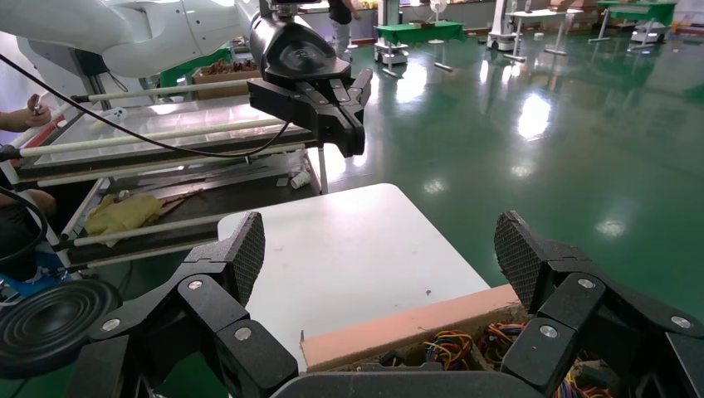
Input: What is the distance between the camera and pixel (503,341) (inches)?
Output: 15.8 inches
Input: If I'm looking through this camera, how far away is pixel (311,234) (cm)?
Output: 98.4 centimetres
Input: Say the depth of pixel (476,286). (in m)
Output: 0.814 metres
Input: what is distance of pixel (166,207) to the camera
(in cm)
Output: 155.2 centimetres
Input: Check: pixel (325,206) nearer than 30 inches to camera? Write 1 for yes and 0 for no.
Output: 0
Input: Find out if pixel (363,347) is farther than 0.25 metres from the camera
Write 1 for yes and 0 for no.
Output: 1
